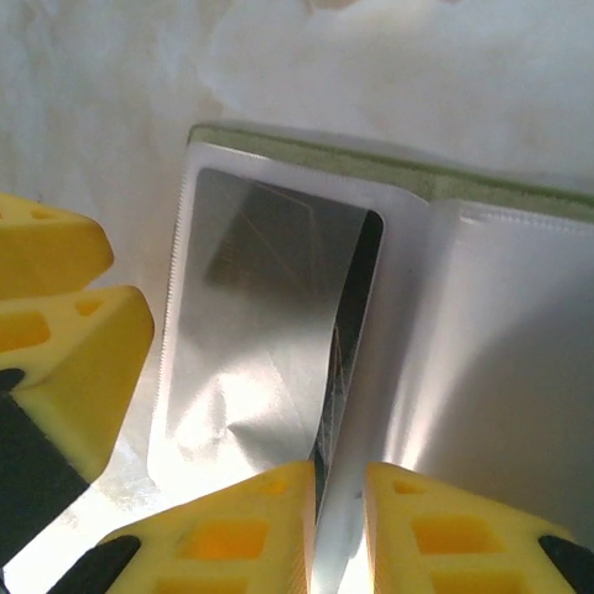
(1) Horizontal alignment with the credit card at pixel (266,309) requires moving which way, left or right? Tell me briefly.
Solution: The credit card at pixel (266,309)? left.
(2) In image space from the wrist cam, does the gripper go up or down toward the credit card at pixel (266,309)? Tell me briefly.
Solution: Camera frame says up.
(3) What is the projected distance from the fingertips to the credit card at pixel (266,309) along the approach direction (cm)? Tell me briefly.
Solution: 4.0 cm forward.
